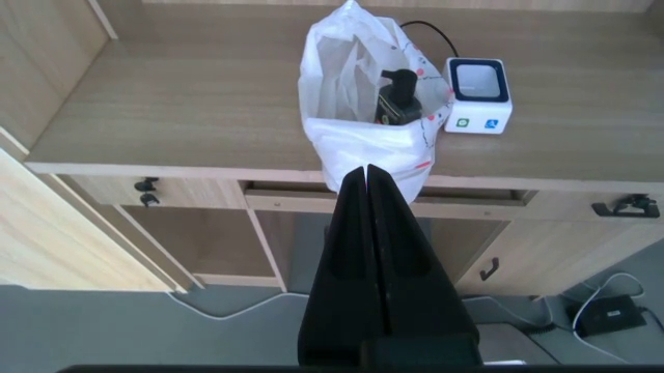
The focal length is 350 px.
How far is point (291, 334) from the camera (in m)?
1.107
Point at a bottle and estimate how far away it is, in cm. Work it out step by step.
Pixel: (399, 107)
Edge pixels: (378, 97), (415, 97)
Span in the image = 415 - 378 = 37 px
Physical span ≈ 5.2 cm
Depth = focal length * physical span / span in the image = 350 * 5.2 / 37 = 49.2 cm
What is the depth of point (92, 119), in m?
0.607
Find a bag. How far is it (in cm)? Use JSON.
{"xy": [358, 46], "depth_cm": 66.0}
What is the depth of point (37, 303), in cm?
117.8
